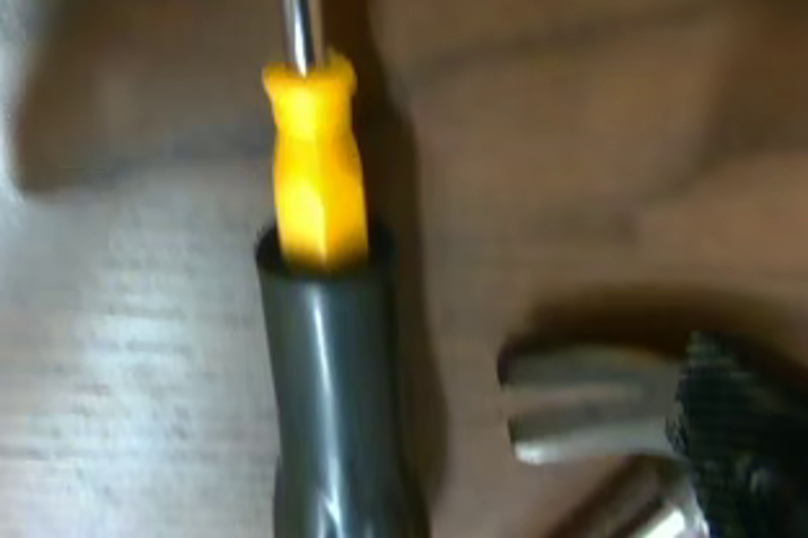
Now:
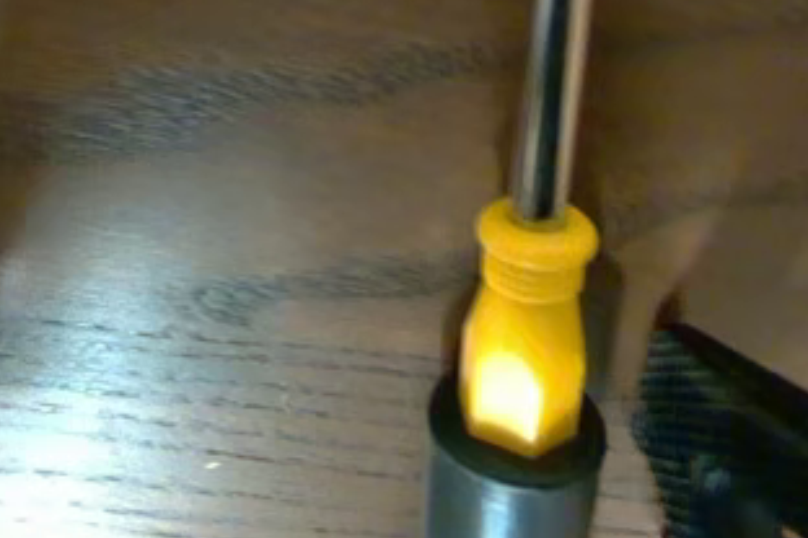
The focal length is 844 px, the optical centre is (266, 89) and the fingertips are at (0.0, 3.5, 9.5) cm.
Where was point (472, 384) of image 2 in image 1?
[280, 217]
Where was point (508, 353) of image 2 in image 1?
[298, 183]
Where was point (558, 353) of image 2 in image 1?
[328, 169]
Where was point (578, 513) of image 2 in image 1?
[377, 309]
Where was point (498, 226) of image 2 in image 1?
[276, 79]
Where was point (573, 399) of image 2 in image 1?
[357, 216]
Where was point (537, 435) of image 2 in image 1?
[326, 247]
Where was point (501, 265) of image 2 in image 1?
[282, 110]
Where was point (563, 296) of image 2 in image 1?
[333, 127]
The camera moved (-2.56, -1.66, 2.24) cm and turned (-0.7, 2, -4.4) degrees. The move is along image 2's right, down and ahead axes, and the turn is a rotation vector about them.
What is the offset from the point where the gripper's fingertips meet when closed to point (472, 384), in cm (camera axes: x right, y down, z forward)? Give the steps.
Match in image 1: (280, 217)
Lens distortion: small
Corrected for the turn = (280, 217) rotated by (0.7, -2, 4.4) degrees = (241, 206)
Shift in x = 241 - 472 = -231 px
Pixels from centre = 241 - 266 = -25 px
Depth = (focal length × move right - pixels from centre × move ahead) / shift = (844 × (-2.56) - (-25) × 2.24) / (-231) = (-2160.64 - (-56)) / (-231) = -2104.64 / (-231) = 9.1 cm
Right of the camera = (x - centre x) × depth / focal length = (472 - 266) × 9.1 / 844 = 2.2 cm
Down from the camera = (y - centre y) × depth / focal length = (384 - 89) × 9.1 / 844 = 3.2 cm
From the fingertips = (right, down, depth) - fingertips = (2.2, 3.2, 9.1) - (0.0, 3.5, 9.5) = (2.2, -0.3, -0.4) cm
If I closed now, would that point be between the fingertips? maybe
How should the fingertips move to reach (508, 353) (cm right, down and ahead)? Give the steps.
Match in image 1: (298, 183)
Lens distortion: small
Corrected for the turn = (298, 183) rotated by (0.7, -2, 4.4) degrees = (262, 174)
Shift in x = 262 - 508 = -246 px
Pixels from centre = 262 - 266 = -4 px
Depth = (focal length × move right - pixels from centre × move ahead) / shift = (844 × (-2.56) - (-4) × 2.24) / (-246) = (-2160.64 - (-8.96)) / (-246) = -2151.68 / (-246) = 8.7 cm
Right of the camera = (x - centre x) × depth / focal length = (508 - 266) × 8.7 / 844 = 2.5 cm
Down from the camera = (y - centre y) × depth / focal length = (353 - 89) × 8.7 / 844 = 2.7 cm
From the fingertips = (right, down, depth) - fingertips = (2.5, 2.7, 8.7) - (0.0, 3.5, 9.5) = (2.5, -0.8, -0.8) cm
If I closed now, would that point be between the fingertips? maybe
